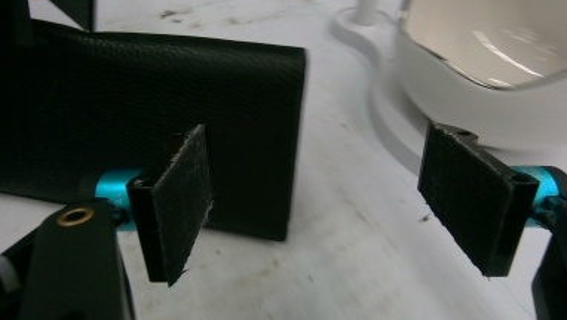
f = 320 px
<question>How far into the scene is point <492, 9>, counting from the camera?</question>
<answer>~0.222 m</answer>
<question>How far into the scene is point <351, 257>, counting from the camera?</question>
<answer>~0.165 m</answer>
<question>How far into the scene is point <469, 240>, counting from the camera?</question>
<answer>~0.082 m</answer>
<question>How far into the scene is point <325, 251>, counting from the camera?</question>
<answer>~0.167 m</answer>
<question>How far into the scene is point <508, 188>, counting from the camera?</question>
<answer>~0.069 m</answer>
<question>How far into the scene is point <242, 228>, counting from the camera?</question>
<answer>~0.167 m</answer>
